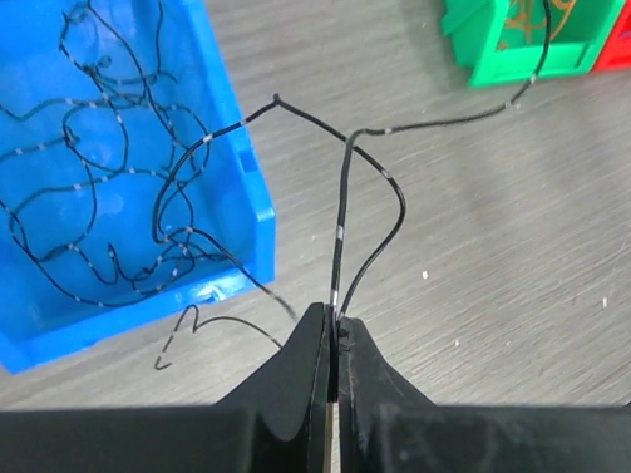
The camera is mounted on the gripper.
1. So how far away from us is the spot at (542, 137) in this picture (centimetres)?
47.1 centimetres
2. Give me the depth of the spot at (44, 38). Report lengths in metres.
0.360 metres
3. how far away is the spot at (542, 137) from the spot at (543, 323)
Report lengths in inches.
6.4 inches
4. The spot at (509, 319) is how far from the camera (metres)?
0.448 metres
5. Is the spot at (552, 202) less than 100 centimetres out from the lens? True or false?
True
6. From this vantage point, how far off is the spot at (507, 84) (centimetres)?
46.4 centimetres
